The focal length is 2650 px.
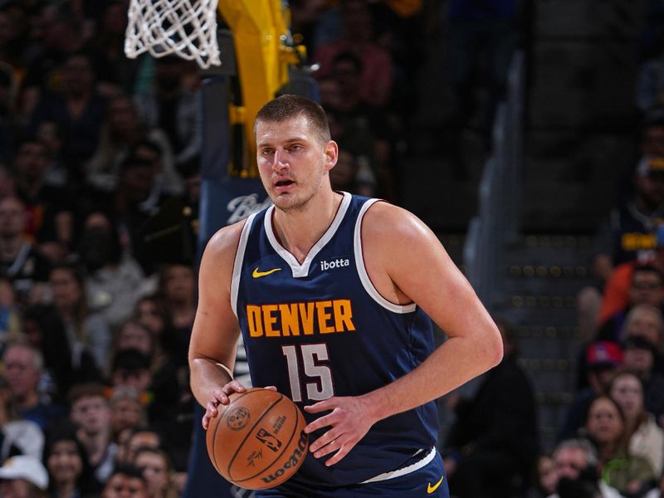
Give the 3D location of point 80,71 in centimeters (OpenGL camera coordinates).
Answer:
(-222, 157, -2339)

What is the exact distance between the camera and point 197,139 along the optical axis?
22844mm

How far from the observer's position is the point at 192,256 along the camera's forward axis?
1377 centimetres

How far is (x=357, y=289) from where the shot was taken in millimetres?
8852

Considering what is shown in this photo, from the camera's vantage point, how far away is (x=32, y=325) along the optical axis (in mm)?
19500

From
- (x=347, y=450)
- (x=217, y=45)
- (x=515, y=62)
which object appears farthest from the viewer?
(x=515, y=62)

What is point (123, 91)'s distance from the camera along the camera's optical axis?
24156 mm

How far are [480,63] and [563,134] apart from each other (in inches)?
40.4

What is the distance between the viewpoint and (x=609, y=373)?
18062mm

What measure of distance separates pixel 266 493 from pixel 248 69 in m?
3.94

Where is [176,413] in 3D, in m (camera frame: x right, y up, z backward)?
(-1.01, -1.07, -17.12)

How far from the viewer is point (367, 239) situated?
895 centimetres

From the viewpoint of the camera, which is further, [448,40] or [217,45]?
[448,40]

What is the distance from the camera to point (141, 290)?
20.7 meters

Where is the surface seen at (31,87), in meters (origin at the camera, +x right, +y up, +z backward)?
(-2.82, 1.52, -24.89)

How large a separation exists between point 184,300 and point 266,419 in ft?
36.0

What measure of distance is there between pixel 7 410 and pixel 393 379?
8653mm

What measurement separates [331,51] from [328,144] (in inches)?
579

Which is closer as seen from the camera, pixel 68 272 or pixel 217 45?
pixel 217 45

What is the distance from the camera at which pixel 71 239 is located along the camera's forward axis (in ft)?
71.4

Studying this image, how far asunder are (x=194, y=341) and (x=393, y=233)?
109 cm

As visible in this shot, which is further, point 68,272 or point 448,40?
point 448,40

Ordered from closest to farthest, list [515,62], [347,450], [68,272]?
[347,450] → [68,272] → [515,62]
